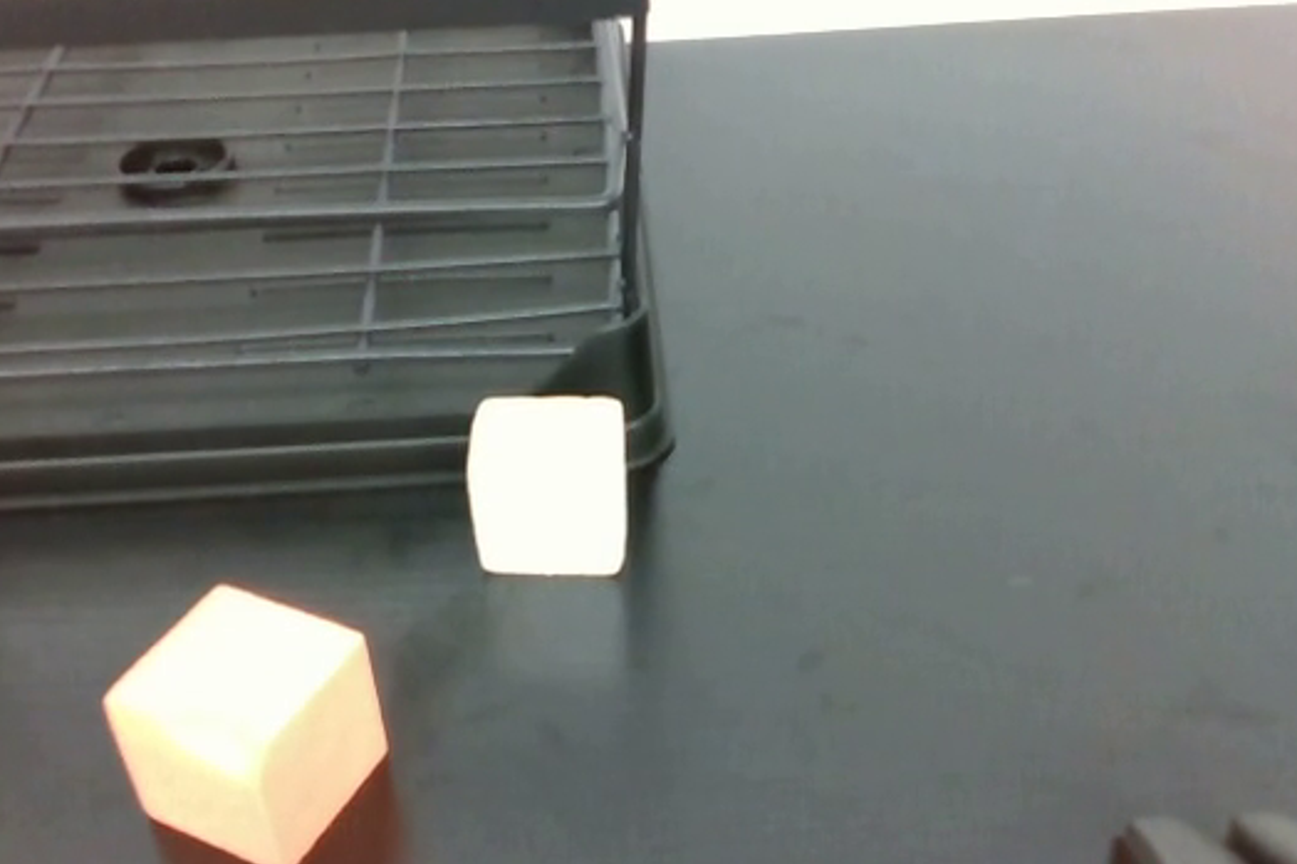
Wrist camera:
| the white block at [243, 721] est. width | 5 cm |
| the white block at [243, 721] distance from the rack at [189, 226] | 24 cm |
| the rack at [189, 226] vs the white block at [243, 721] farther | the rack |
